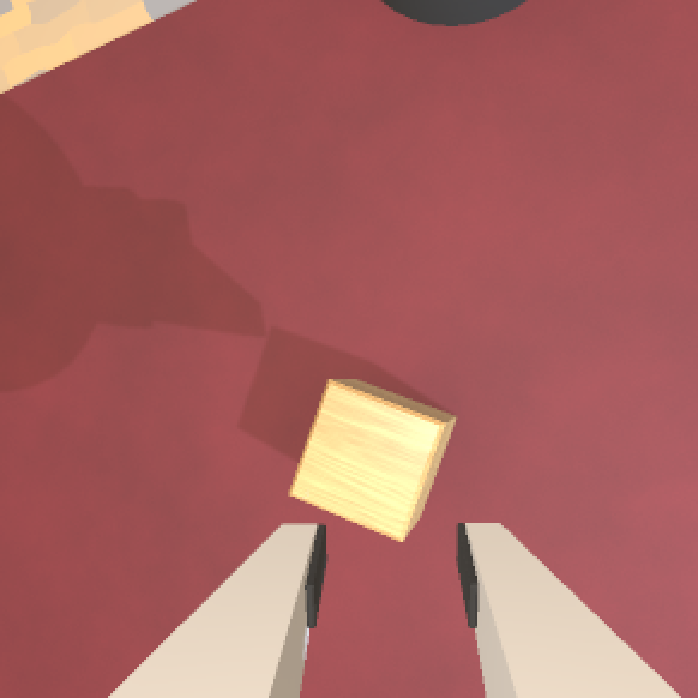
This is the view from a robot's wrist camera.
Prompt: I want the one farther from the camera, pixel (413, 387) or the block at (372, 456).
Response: pixel (413, 387)

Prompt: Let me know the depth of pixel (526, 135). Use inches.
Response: 9.2 in

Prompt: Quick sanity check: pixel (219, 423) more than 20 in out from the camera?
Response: no

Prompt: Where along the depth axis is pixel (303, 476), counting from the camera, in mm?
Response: 207 mm

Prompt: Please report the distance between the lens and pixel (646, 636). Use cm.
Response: 21.3 cm

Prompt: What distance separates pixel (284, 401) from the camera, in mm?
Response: 253 mm

